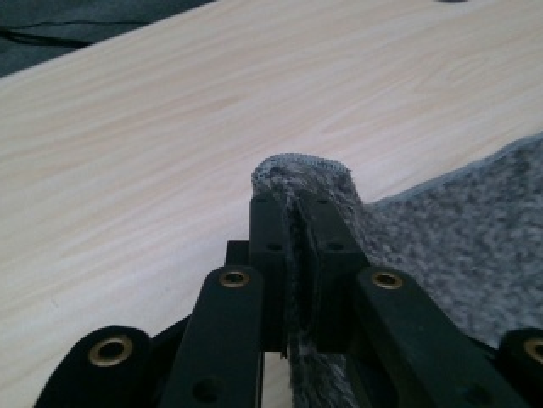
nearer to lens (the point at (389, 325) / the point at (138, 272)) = point at (389, 325)
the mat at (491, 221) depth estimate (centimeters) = 20.5
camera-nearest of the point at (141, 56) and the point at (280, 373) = point at (280, 373)
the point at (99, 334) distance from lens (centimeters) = 6.1
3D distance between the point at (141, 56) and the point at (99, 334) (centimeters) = 27.7
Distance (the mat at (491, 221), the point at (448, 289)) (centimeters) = 4.8
